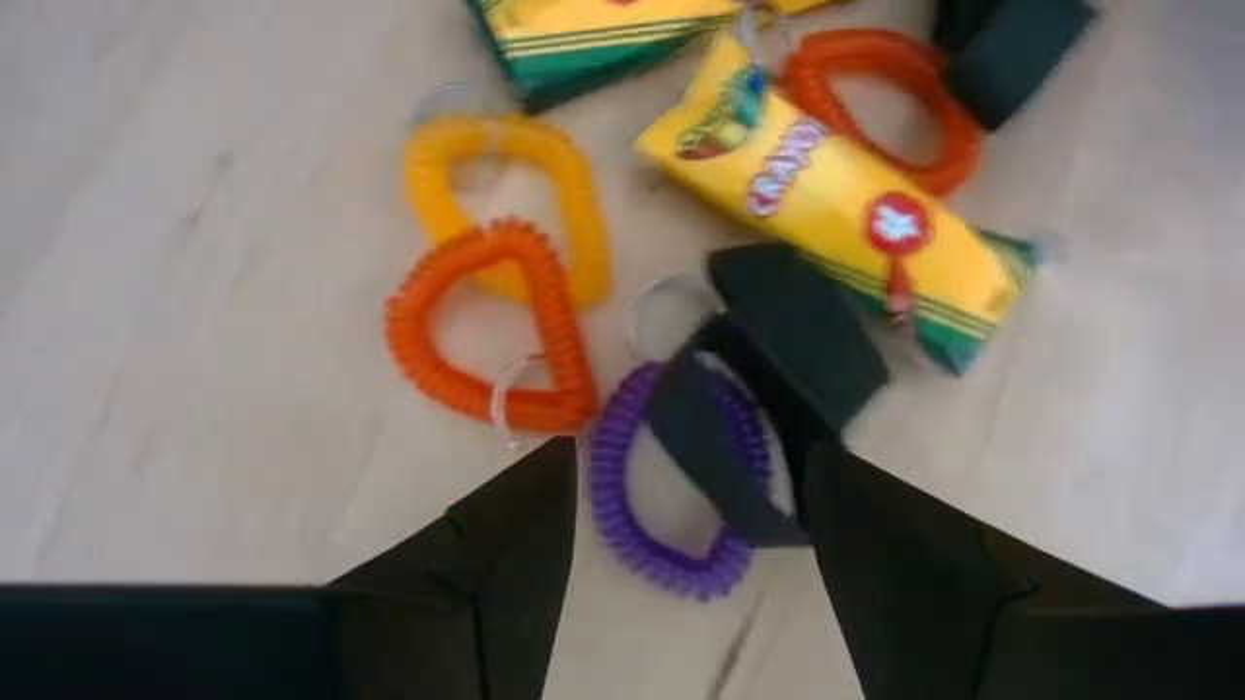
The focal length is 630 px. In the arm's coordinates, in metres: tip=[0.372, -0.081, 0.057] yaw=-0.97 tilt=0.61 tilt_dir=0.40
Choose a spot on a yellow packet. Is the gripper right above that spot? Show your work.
Yellow packet: at (936, 273)
Going straight down, the gripper lands at: (645, 479)
Error right in the picture ~ 0.064 m
Error up in the picture ~ 0.046 m
Picture right, in the arm's axes = (cos(yaw), sin(yaw)) = (cos(-0.97), sin(-0.97)) = (0.565, -0.825)
Picture up, in the arm's axes = (-sin(yaw), cos(yaw)) = (0.825, 0.565)
Move = error right * picture right + error up * picture up = 0.064 * (0.565, -0.825) + 0.046 * (0.825, 0.565) = (0.074, -0.027) m
Target = tip + move = (0.372, -0.081) + (0.074, -0.027) = (0.446, -0.108) m
Length of the move = sqrt(0.074**2 + (-0.027)**2) = 0.079 m
Lined up (within 0.02 m)? 0.079 >= 0.02, so no
